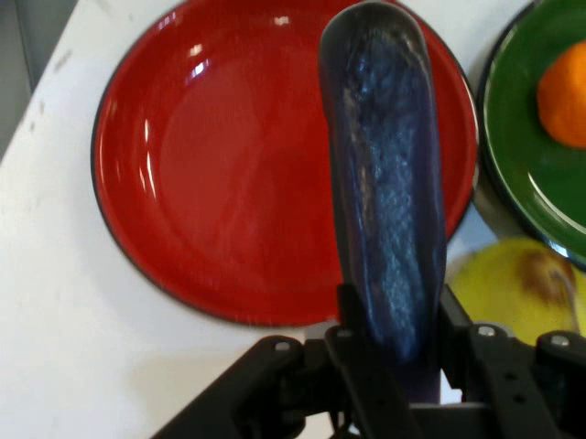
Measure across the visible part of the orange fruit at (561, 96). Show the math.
Physical size ≈ 5.4 cm
Edges: (561, 55), (561, 142)
Size in pixels = 142 − 55 = 87 px
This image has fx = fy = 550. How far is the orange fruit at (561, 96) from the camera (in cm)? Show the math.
Depth = focal length × physical size ÷ size in pixels = 550 × 5.4 ÷ 87 = 34.1 cm
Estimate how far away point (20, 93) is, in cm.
67.6
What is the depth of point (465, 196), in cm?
33.4
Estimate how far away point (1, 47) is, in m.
0.682
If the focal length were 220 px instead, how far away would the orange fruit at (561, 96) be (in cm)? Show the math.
Depth = focal length × physical size ÷ size in pixels = 220 × 5.4 ÷ 87 = 13.7 cm
